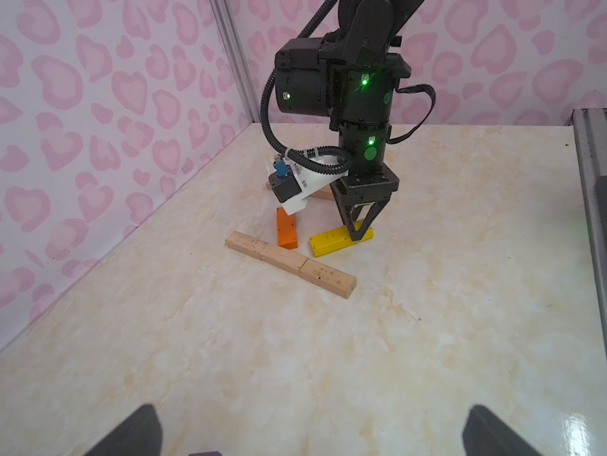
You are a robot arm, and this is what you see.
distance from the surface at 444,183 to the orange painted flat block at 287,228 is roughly 267 millimetres
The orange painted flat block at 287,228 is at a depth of 493 millimetres.
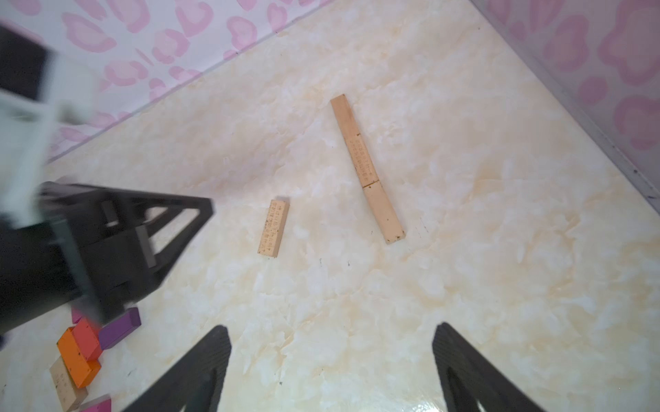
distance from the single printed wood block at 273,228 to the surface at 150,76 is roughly 446 millimetres
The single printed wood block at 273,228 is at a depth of 328 millimetres.
